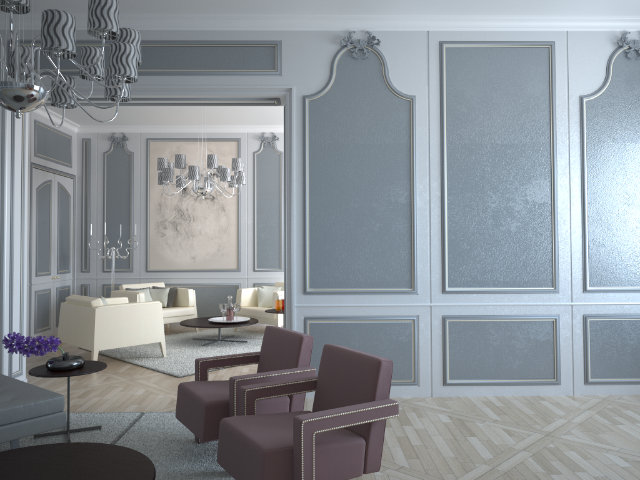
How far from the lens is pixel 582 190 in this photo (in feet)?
13.3

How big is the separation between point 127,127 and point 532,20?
5482 mm

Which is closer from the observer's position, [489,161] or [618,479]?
[618,479]

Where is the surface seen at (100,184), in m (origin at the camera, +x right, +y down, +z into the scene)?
(-3.01, -0.63, 7.61)

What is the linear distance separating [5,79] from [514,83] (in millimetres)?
3289

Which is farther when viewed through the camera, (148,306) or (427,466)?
(148,306)

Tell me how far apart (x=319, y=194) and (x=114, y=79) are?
1.91m

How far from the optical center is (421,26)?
4.05 meters

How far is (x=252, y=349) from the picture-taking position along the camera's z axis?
5.81 m

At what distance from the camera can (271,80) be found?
13.2 ft

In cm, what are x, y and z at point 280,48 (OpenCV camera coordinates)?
(-29, -132, 403)

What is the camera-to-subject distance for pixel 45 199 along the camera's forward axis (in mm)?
6726

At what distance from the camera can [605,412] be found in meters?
3.59

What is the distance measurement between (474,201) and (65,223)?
5.52 m

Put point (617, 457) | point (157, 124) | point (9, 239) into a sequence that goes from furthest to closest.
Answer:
point (157, 124) > point (9, 239) > point (617, 457)

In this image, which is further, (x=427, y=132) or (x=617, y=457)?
(x=427, y=132)

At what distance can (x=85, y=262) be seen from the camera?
7575 millimetres

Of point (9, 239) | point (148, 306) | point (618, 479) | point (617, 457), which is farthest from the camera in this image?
point (148, 306)

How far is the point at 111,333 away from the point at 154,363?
47 cm

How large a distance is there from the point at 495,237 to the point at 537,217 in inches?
13.3

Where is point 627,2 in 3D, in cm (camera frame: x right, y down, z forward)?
(210, -156, 379)

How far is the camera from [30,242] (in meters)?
6.35

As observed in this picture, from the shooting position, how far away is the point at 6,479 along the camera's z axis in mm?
2037
